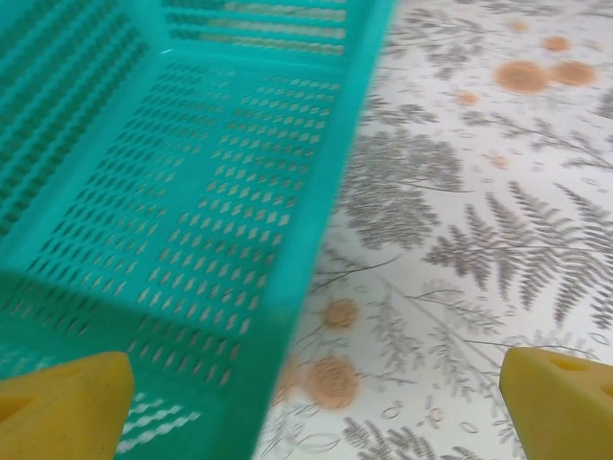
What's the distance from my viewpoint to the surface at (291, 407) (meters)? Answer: 0.203 m
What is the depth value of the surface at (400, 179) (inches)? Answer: 10.6 in
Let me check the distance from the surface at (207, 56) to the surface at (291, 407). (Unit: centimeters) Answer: 31.5 cm
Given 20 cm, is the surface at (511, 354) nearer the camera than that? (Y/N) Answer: Y
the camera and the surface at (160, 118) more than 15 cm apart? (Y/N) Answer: Y
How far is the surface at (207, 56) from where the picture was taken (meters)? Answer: 0.353 m
